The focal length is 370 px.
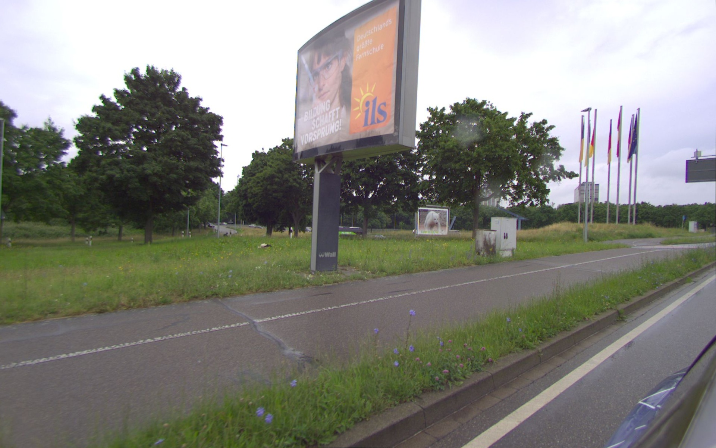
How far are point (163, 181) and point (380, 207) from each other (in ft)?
64.6

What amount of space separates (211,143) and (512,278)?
33071mm

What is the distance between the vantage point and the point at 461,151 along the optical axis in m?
30.1

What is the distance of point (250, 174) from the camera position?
5136 cm

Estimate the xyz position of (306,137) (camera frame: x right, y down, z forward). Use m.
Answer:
(-1.15, -1.95, 9.16)

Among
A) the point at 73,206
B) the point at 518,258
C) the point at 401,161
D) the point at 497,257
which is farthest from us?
the point at 73,206

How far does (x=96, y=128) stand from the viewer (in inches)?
1119

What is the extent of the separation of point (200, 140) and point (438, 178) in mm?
21539

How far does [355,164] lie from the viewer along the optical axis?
113 feet

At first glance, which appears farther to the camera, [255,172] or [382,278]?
[255,172]

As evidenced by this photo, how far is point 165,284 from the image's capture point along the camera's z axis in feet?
20.5

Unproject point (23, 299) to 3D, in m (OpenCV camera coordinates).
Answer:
(-4.49, 1.04, 5.04)

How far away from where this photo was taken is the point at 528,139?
3318 cm

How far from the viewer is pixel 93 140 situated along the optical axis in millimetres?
27874

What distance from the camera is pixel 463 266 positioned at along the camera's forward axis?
10393mm

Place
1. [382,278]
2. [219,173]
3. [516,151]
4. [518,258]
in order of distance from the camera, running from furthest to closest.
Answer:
1. [219,173]
2. [516,151]
3. [518,258]
4. [382,278]

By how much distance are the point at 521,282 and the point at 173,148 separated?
27.8m

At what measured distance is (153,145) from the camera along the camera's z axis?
29616 mm

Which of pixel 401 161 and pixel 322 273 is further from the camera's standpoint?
pixel 401 161

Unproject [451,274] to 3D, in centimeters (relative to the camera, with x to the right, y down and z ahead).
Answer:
(231, 126, 875)

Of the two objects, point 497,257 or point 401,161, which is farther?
point 401,161

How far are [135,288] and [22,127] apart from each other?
48.2 m

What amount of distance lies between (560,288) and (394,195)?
101ft
